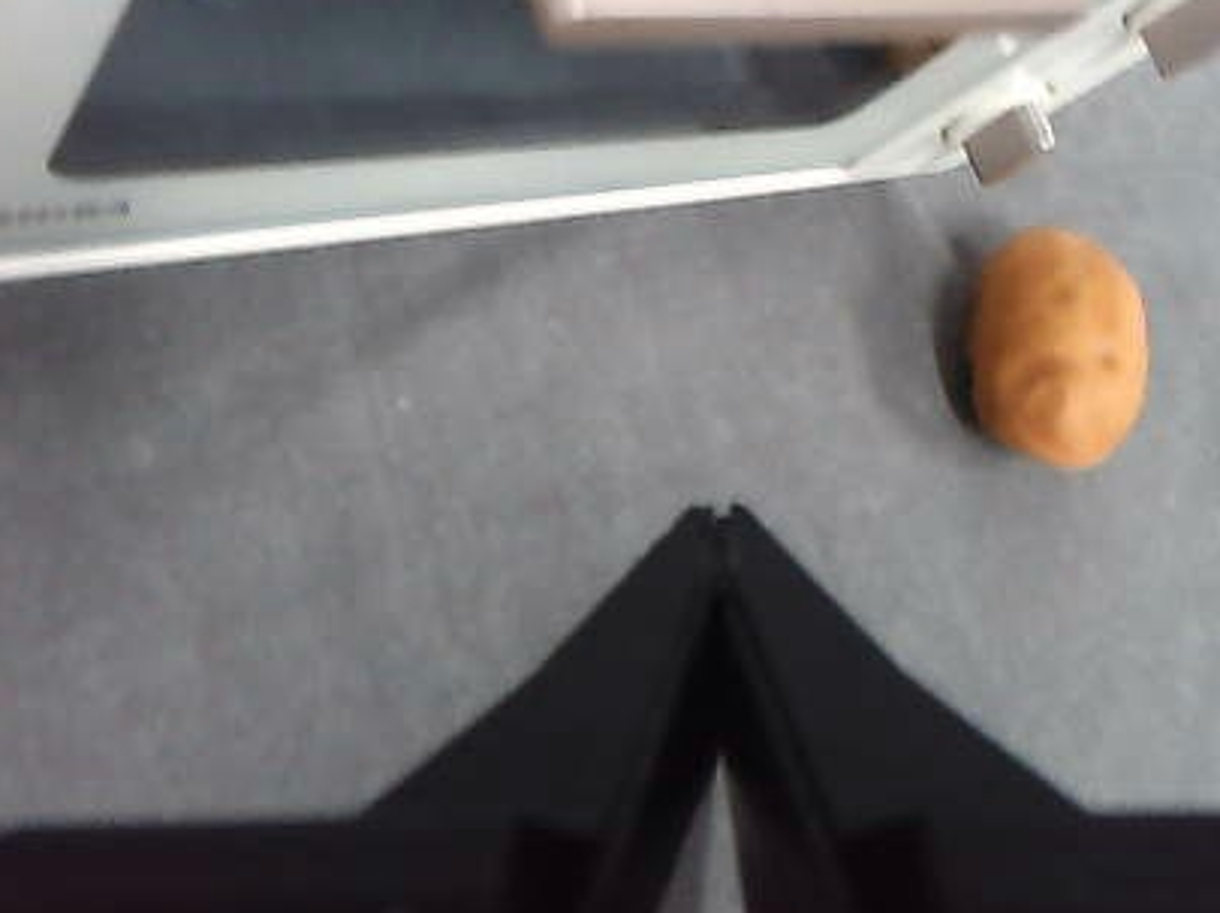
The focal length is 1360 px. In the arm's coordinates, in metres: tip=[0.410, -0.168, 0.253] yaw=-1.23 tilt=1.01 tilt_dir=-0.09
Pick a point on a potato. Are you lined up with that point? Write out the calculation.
Potato: at (1061, 341)
Spot straight below the gripper: (117, 878)
Error right in the picture ≈ 0.259 m
Error up in the picture ≈ 0.177 m
Picture right, in the arm's axes = (cos(yaw), sin(yaw)) = (cos(-1.23), sin(-1.23)) = (0.334, -0.942)
Picture up, in the arm's axes = (-sin(yaw), cos(yaw)) = (0.942, 0.334)
Move = error right × picture right + error up × picture up = 0.259 × (0.334, -0.942) + 0.177 × (0.942, 0.334) = (0.253, -0.185) m
New position = tip + move = (0.410, -0.168) + (0.253, -0.185) = (0.663, -0.353) m
Distance to move = √(0.253² + (-0.185)²) = 0.313 m
Lined up (within 0.02 m)? 0.313 ≥ 0.02, so no
